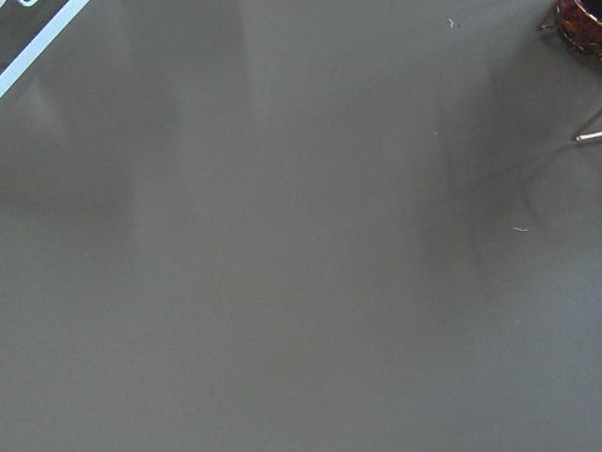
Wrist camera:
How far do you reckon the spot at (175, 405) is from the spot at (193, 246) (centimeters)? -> 10.5 cm
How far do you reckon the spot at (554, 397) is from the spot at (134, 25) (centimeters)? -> 39.4 cm
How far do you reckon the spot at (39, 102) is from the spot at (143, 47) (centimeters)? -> 8.4 cm
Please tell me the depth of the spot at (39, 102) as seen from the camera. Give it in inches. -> 16.7 in
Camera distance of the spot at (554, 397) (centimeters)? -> 36.8 cm
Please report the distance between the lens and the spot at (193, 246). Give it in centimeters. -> 39.7 cm
